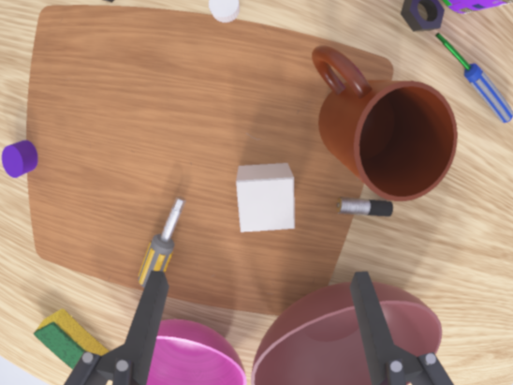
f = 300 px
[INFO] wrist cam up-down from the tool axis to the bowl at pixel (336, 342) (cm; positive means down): +21.5
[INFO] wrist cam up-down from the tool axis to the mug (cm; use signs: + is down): -1.8
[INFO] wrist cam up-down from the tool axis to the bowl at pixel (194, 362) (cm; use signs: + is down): +24.3
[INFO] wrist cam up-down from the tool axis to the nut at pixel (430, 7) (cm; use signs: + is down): -12.6
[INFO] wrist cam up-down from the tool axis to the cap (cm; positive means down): -11.3
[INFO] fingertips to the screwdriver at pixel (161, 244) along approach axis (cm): 8.5
